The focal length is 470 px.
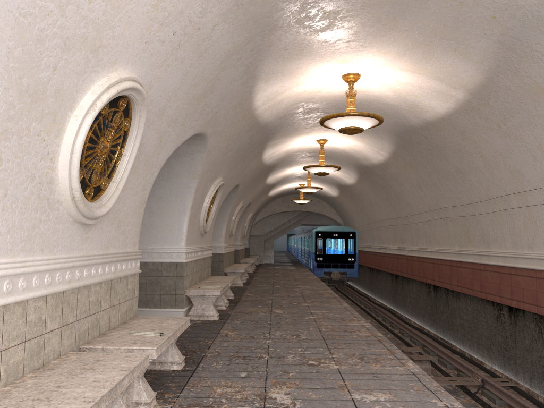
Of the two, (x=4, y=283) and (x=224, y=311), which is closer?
(x=4, y=283)

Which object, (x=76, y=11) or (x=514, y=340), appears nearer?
(x=76, y=11)

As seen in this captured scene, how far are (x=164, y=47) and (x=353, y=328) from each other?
5.28m

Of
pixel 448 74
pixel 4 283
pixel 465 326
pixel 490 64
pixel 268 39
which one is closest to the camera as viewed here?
pixel 4 283

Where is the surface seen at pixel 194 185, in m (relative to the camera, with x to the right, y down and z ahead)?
(-1.29, -0.31, 7.86)

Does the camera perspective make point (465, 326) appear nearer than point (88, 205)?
No

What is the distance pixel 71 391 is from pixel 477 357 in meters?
9.02

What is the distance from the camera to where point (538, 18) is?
4768 mm

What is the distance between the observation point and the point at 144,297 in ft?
26.1

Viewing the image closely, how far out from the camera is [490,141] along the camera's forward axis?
753 cm

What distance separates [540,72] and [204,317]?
6.05m

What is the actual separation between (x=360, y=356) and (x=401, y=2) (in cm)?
408

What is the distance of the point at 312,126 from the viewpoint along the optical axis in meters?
10.8

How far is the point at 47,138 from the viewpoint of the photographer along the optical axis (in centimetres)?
294

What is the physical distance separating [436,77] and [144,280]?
5.66 meters

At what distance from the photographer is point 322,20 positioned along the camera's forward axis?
548 centimetres

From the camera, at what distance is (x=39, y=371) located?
300 cm

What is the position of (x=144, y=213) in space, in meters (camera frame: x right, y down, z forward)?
(-2.17, 0.17, 8.03)

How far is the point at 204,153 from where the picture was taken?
291 inches

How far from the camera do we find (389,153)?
38.3ft

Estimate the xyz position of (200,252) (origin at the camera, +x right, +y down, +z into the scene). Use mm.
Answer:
(-1460, 986, 9558)

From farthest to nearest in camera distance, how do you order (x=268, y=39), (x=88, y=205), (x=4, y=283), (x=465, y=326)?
1. (x=465, y=326)
2. (x=268, y=39)
3. (x=88, y=205)
4. (x=4, y=283)

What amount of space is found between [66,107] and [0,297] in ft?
4.06
